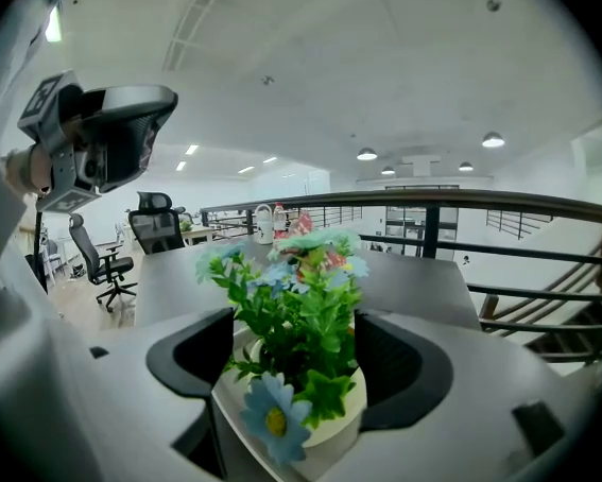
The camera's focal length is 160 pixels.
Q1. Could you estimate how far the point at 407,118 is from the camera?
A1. Approximately 344 cm.

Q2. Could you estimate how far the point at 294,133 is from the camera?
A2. Approximately 369 cm.

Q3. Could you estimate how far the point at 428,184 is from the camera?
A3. Approximately 586 cm.

